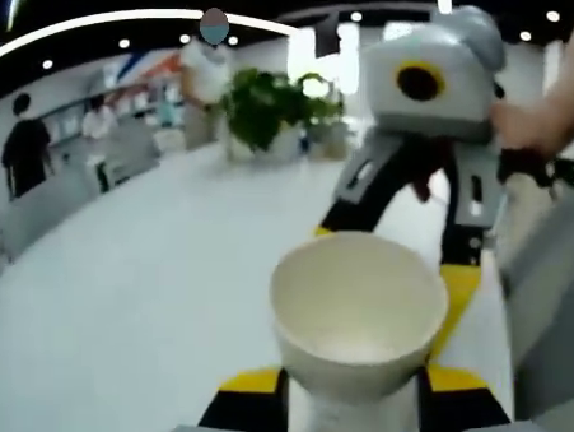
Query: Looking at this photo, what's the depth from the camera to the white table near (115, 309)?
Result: 12.9 inches
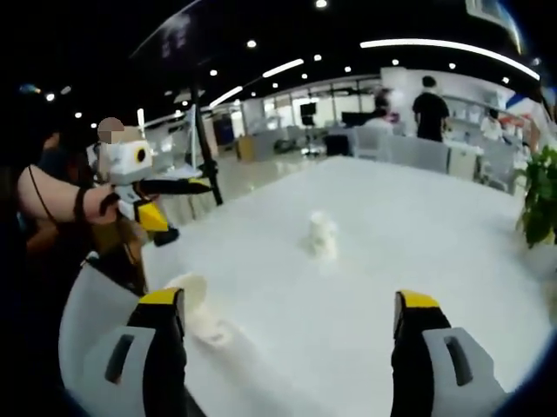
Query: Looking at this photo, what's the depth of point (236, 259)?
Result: 16.0 inches
